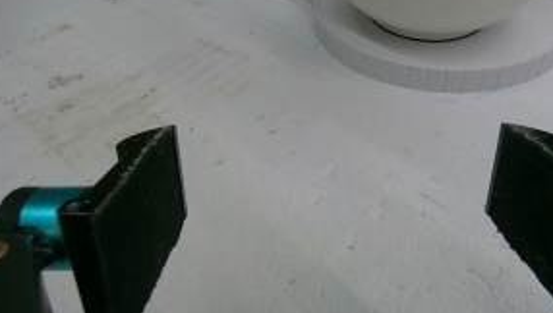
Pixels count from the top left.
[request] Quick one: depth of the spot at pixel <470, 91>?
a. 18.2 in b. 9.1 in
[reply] b.
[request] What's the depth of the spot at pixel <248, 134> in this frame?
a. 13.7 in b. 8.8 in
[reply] b.
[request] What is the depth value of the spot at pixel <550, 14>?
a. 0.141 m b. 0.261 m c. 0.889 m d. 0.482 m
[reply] b.
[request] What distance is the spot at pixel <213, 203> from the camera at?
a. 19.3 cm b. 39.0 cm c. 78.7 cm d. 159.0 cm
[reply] a.
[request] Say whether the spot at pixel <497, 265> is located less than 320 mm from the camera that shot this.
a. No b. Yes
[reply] b.
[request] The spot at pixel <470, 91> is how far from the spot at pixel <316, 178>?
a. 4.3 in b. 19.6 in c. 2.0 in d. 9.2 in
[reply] a.
